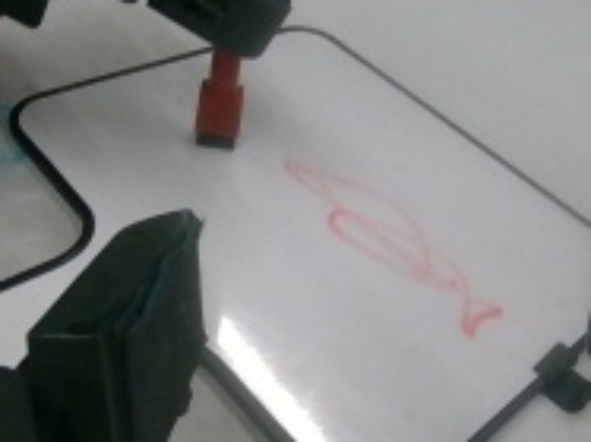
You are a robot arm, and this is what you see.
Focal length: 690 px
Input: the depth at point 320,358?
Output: That's 20.3 centimeters.
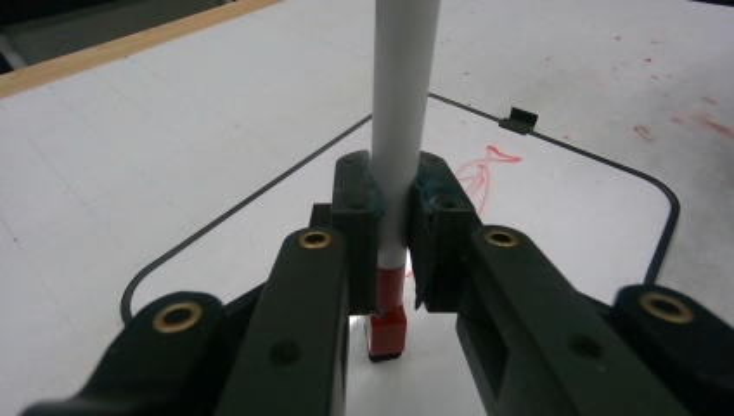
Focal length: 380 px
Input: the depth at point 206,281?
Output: That's 15.0 centimeters.
